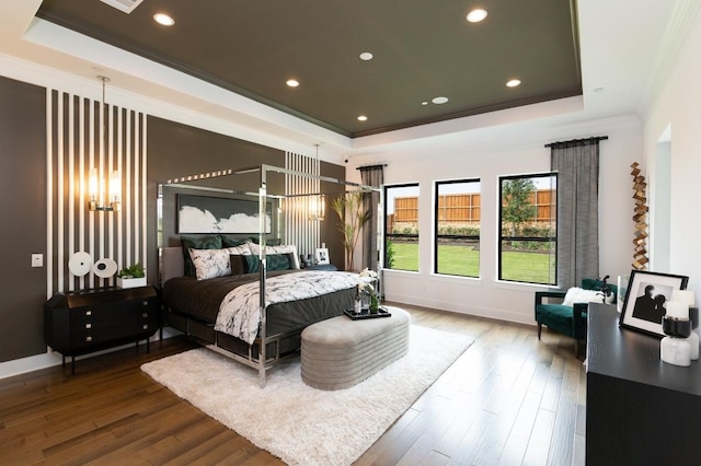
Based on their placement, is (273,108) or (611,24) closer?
(611,24)

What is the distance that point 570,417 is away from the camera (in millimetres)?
2672

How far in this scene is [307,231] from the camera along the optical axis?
647cm

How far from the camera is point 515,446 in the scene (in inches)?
91.3

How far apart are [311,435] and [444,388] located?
54.1 inches

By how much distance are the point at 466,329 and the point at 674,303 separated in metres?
3.53

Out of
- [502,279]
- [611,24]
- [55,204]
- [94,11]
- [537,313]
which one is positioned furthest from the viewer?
[502,279]

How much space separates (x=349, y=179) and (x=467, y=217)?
2.60m

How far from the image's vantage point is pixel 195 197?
15.7 feet

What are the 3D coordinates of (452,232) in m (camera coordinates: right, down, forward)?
(1.89, -0.01, 6.25)

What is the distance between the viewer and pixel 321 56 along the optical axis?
3.51 metres

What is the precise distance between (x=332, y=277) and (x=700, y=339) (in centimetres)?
314

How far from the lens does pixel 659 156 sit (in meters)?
3.29

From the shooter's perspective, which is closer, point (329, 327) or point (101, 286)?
point (329, 327)

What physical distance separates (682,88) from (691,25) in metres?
0.40

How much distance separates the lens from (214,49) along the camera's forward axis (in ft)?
11.2

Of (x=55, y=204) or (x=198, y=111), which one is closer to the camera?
(x=55, y=204)

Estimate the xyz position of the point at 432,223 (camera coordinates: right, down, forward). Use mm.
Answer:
(1534, -175, 6379)

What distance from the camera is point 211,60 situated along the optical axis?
3.64 metres

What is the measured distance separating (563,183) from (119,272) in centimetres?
595

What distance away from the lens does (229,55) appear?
3514 mm

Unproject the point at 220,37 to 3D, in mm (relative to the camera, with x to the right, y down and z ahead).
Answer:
(-1215, -1831, 3178)

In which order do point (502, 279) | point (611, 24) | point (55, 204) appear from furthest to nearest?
1. point (502, 279)
2. point (55, 204)
3. point (611, 24)
